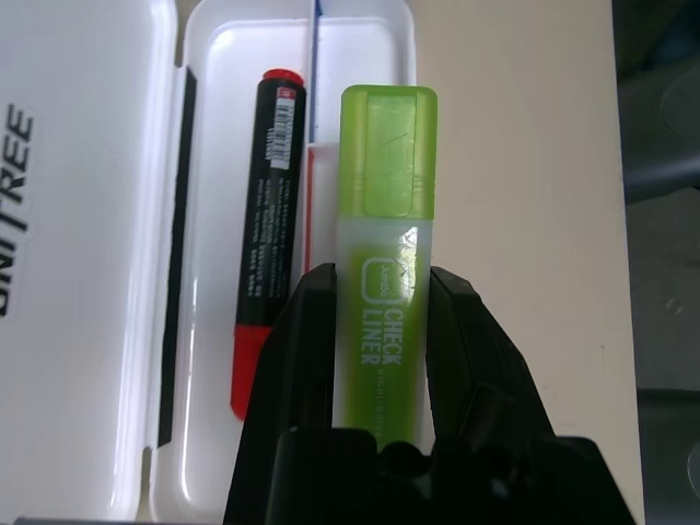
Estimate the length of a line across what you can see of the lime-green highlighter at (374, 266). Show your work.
Actual span ≈ 2.3 cm
Edge pixels: (336, 265), (429, 268)
Span in pixels = √((429 − 336)² + (268 − 265)²) = 93 px
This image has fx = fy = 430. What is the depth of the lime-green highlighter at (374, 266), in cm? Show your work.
Distance from the camera = focal length × actual span / span in pixels = 430 × 2.3 / 93 = 10.6 cm
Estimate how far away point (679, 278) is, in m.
0.830
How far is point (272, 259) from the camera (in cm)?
14.7
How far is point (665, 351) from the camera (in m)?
0.820
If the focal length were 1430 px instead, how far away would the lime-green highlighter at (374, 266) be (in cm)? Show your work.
Distance from the camera = focal length × actual span / span in pixels = 1430 × 2.3 / 93 = 35.4 cm
